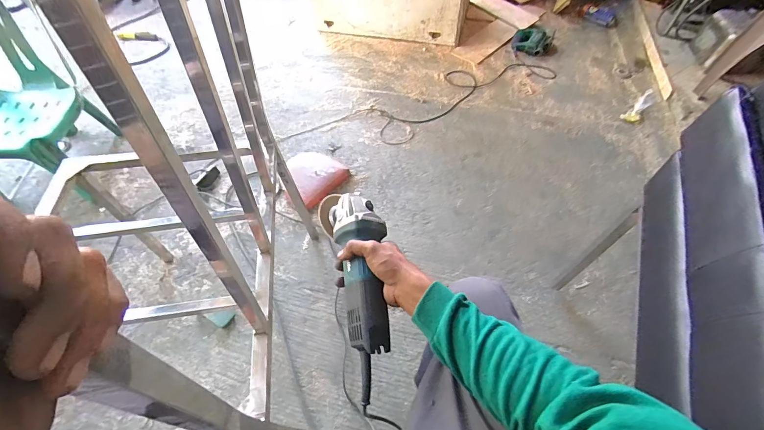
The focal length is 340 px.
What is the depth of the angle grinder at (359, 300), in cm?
52.4
